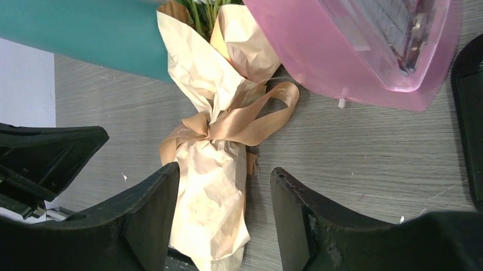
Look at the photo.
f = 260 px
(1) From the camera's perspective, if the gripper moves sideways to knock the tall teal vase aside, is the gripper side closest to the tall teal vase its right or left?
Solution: Left.
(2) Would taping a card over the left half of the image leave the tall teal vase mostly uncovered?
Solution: No.
